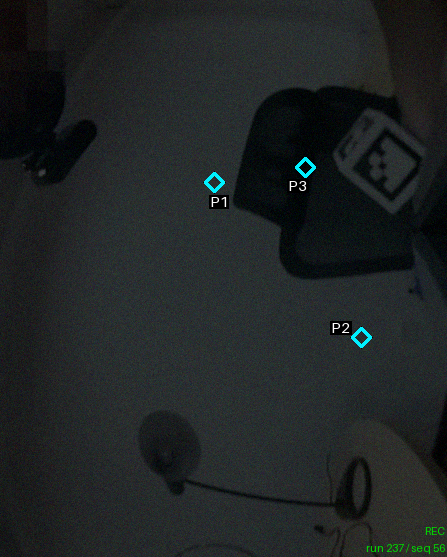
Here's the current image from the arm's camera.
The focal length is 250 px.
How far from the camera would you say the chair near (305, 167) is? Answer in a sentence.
From the lens, the chair near (305, 167) is about 0.426 metres away.
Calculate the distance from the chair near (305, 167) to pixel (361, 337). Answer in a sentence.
The segment joining the chair near (305, 167) and pixel (361, 337) has a length of 0.831 metres.
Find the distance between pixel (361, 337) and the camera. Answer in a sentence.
The distance between the lens and pixel (361, 337) is 0.964 metres.
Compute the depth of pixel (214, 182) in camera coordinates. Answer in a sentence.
The z-distance from the camera to pixel (214, 182) is 1.097 metres.
